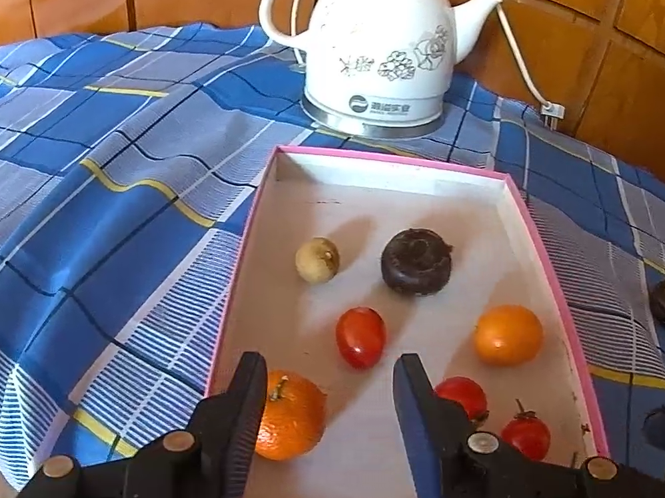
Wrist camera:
Operator: Which side edge of the frame is the blue checked cloth at x=64, y=191 farthest from: right or left?
Robot: right
Operator: Relative to the white kettle, does the red tomato at x=362, y=337 belong to the foreground or the background of the shot?
Robot: the foreground
Operator: Which edge should a side-to-side scan start from, right or left, if the pale round fruit at x=316, y=259 is meant to come ahead of the dark flat-topped fruit at x=416, y=259?
Robot: left
Operator: Nudge the dark flat-topped fruit at x=416, y=259 a little leftward in the picture: are the pale round fruit at x=316, y=259 and the dark flat-topped fruit at x=416, y=259 then further apart or closer together?
Robot: closer together
